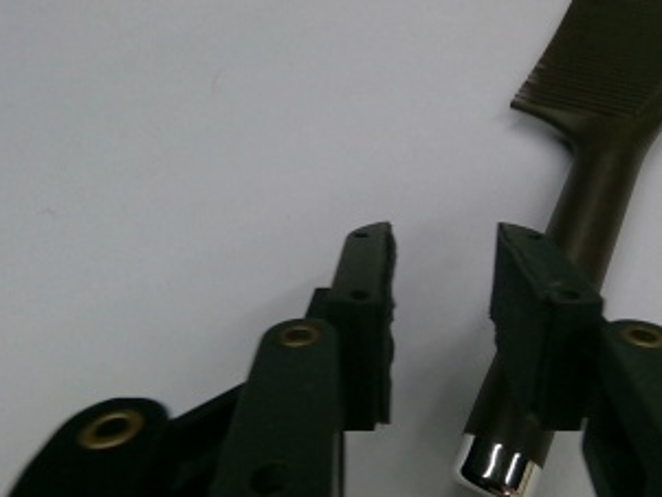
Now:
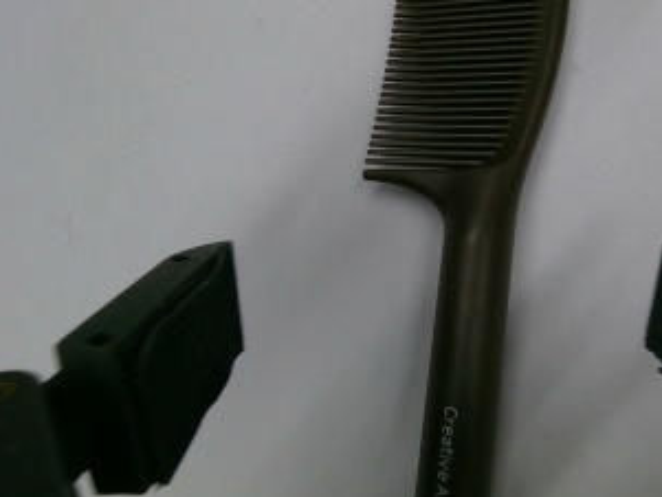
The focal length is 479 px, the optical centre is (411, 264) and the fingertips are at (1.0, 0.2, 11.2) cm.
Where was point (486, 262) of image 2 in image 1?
[610, 182]
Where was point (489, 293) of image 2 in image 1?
[608, 203]
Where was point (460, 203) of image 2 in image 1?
[595, 141]
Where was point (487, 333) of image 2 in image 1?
[600, 229]
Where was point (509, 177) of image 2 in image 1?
[643, 131]
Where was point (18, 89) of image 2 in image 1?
out of view
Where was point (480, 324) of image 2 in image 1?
[595, 221]
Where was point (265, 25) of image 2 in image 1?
out of view
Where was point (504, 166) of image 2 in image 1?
[643, 118]
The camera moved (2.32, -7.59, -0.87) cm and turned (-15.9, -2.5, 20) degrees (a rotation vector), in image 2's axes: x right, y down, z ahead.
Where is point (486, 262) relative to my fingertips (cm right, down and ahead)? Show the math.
Match in image 1: (610, 182)
Lens distortion: small
Without the rotation = (610, 182) rotated by (15.9, 2.5, -20) degrees = (589, -45)
Shift in y = -45 - 262 = -307 px
Pixels from centre = -45 - 264 = -309 px
Depth = (focal length * move down - pixels from centre * move ahead) / shift = (479 * (-7.59) - (-309) * (-0.87)) / (-307) = (-3635.61 - 268.83) / (-307) = -3904.44 / (-307) = 12.7 cm
Right of the camera = (x - centre x) * depth / focal length = (486 - 411) * 12.7 / 479 = 2.0 cm
Down from the camera = (y - centre y) * depth / focal length = (262 - 264) * 12.7 / 479 = -0.1 cm
From the fingertips = (right, down, depth) - fingertips = (2.0, -0.1, 12.7) - (1.0, 0.2, 11.2) = (1.0, -0.3, 1.5) cm
Would closing now pinch that exact spot? no
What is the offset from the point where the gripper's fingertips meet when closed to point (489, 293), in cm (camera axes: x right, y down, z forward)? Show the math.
Match in image 1: (608, 203)
Lens distortion: small
Without the rotation = (608, 203) rotated by (15.9, 2.5, -20) degrees = (592, -19)
Shift in y = -19 - 293 = -312 px
Pixels from centre = -19 - 264 = -283 px
Depth = (focal length * move down - pixels from centre * move ahead) / shift = (479 * (-7.59) - (-283) * (-0.87)) / (-312) = (-3635.61 - 246.21) / (-312) = -3881.82 / (-312) = 12.4 cm
Right of the camera = (x - centre x) * depth / focal length = (489 - 411) * 12.4 / 479 = 2.0 cm
Down from the camera = (y - centre y) * depth / focal length = (293 - 264) * 12.4 / 479 = 0.8 cm
From the fingertips = (right, down, depth) - fingertips = (2.0, 0.8, 12.4) - (1.0, 0.2, 11.2) = (1.0, 0.6, 1.2) cm
Would closing now pinch that exact spot? maybe
